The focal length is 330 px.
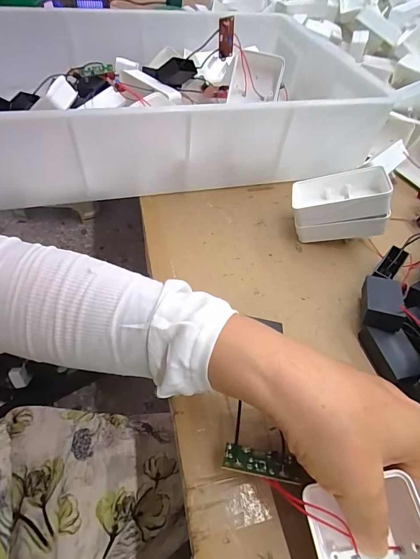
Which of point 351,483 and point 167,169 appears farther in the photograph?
point 167,169

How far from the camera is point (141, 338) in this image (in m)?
0.183

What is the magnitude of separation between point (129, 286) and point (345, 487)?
0.149 metres

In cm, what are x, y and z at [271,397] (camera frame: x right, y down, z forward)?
(3.0, 5.7, 15.9)

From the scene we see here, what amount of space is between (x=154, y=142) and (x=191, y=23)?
0.347 metres

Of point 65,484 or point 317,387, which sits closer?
point 317,387

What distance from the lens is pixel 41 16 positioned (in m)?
0.473

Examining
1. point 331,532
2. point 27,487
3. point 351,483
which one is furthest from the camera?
point 27,487

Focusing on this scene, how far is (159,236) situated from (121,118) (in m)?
0.118

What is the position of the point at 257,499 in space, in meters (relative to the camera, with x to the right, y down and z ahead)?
(0.029, 0.136, 0.205)

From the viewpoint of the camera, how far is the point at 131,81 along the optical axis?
41.8 centimetres

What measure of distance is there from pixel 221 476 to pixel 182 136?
289 mm

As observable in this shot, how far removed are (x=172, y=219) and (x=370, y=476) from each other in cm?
29.3

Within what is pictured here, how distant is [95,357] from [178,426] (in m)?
0.078

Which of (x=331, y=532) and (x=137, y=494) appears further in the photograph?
(x=137, y=494)

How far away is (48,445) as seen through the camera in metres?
0.368

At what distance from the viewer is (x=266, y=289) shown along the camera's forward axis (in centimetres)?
31.2

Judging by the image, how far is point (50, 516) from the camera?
31.8 centimetres

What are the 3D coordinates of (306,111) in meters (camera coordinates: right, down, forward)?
(0.100, -0.175, 0.339)

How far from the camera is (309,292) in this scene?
31.3 centimetres

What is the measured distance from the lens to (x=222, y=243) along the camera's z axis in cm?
34.7

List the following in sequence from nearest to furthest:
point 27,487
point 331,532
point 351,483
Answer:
point 351,483 → point 331,532 → point 27,487

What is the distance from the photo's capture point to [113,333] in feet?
0.618
